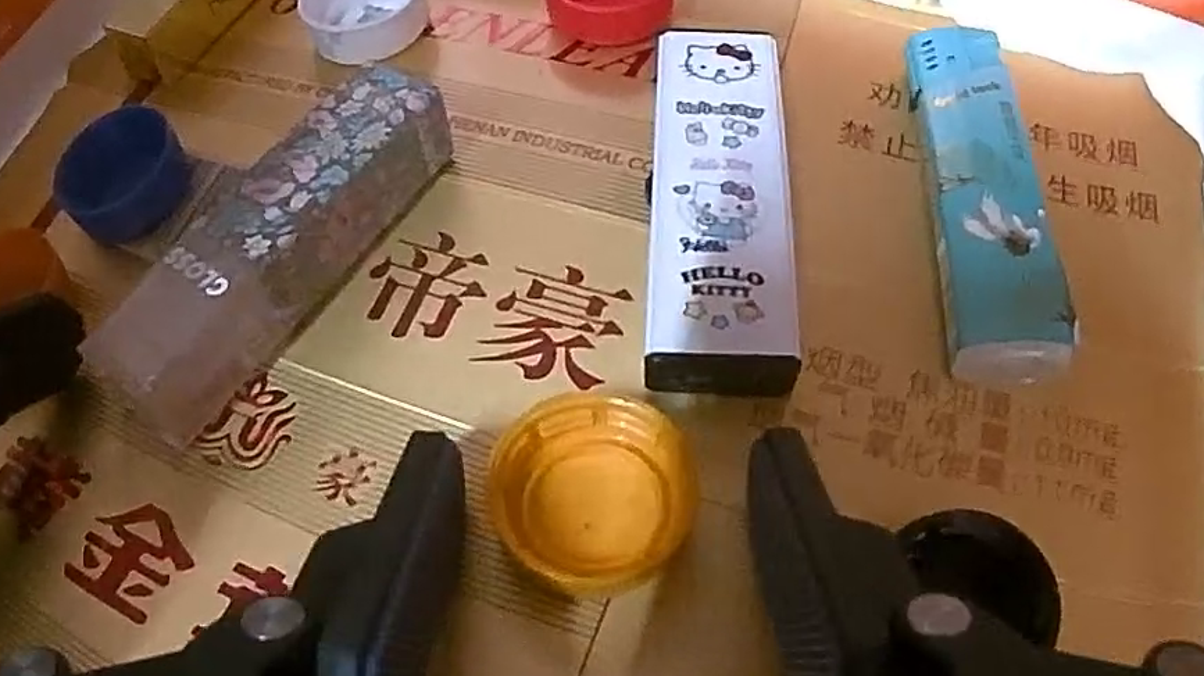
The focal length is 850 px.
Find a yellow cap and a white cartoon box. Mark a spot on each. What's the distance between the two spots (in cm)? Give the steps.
Yellow cap: at (595, 501), depth ≈ 12.1 cm
White cartoon box: at (722, 210), depth ≈ 14.7 cm
Offset across the image ≈ 4.9 cm
Depth offset = 14.7 - 12.1 = 2.6 cm
Straight-line distance = √(offset across the image² + depth offset²) = √(4.9² + 2.6²) = 5.5 cm
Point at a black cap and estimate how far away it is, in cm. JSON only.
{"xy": [983, 564], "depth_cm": 11.0}
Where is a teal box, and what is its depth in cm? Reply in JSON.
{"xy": [990, 210], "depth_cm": 14.6}
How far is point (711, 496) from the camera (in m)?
0.128
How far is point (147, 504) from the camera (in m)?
0.123
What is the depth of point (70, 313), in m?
0.133
